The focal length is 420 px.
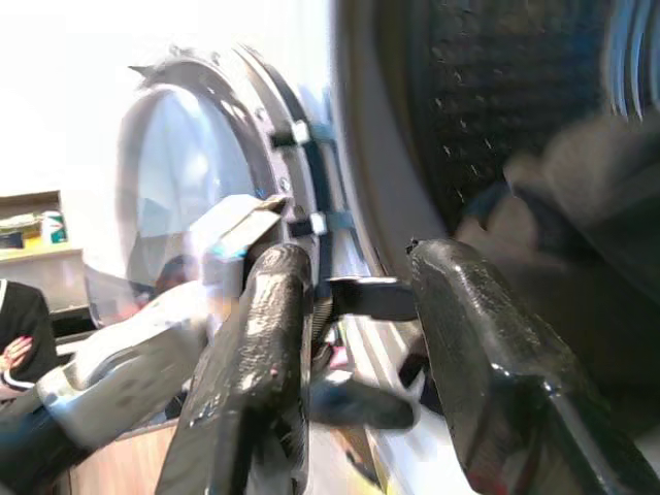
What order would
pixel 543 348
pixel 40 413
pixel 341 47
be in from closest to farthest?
pixel 543 348 → pixel 40 413 → pixel 341 47

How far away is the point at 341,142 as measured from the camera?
35.7cm

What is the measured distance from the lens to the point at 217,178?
430 mm

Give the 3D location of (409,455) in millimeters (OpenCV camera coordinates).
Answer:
(57, 152, 295)

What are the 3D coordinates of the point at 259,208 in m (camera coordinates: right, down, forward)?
(-0.036, -0.017, 0.210)

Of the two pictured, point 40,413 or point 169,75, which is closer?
point 40,413

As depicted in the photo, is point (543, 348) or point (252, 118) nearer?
point (543, 348)

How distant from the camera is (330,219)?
37.3cm

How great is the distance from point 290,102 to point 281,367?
0.34m

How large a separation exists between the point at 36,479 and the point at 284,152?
0.927ft

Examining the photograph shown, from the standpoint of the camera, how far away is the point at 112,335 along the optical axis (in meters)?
0.25

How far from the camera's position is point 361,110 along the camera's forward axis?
0.36m

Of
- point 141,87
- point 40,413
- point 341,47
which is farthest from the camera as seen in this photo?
point 141,87

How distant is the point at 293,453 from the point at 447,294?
0.119ft

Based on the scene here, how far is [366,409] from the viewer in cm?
19.8

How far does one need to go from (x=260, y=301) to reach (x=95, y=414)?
0.23 meters

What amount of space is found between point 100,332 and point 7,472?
0.08 meters

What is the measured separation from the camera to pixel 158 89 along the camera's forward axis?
0.46 metres

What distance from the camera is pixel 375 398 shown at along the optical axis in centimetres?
20.0

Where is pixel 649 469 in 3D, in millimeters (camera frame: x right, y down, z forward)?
(41, 29, 54)

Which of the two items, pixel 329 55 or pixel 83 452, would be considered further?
pixel 329 55

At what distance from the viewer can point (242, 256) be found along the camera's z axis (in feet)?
0.61

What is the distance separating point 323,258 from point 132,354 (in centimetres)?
18.5
